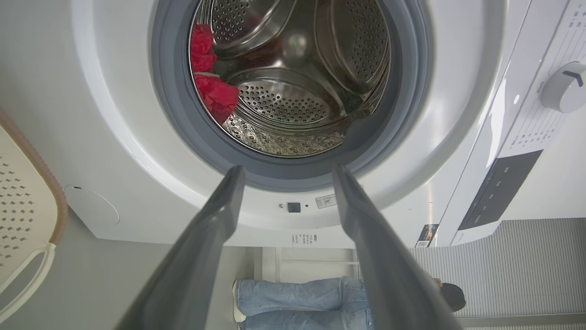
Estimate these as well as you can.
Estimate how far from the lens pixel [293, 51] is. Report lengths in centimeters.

61.0

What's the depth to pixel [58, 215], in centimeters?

31.2

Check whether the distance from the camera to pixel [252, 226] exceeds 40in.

No.

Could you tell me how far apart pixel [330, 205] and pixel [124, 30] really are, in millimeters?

380

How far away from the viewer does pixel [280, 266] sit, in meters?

1.957

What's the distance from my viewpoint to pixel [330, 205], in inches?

15.6

